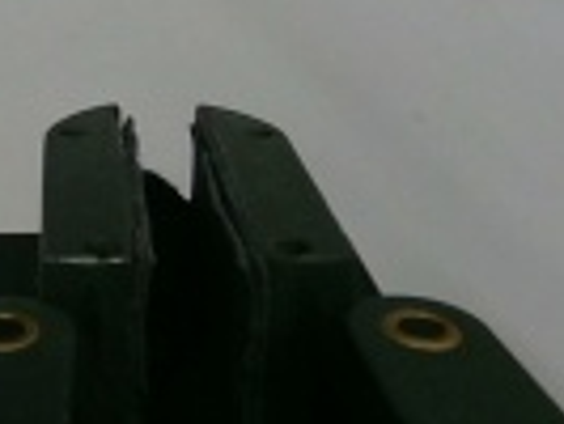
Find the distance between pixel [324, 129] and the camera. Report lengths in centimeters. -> 18.8 centimeters.
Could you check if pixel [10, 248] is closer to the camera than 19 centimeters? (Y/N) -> Y.
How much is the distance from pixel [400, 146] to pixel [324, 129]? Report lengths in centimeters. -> 1.5 centimeters.
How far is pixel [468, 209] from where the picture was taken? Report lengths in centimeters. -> 18.8 centimeters.
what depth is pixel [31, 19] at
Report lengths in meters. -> 0.182 meters.
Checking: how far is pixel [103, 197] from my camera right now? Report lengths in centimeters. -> 8.6 centimeters.
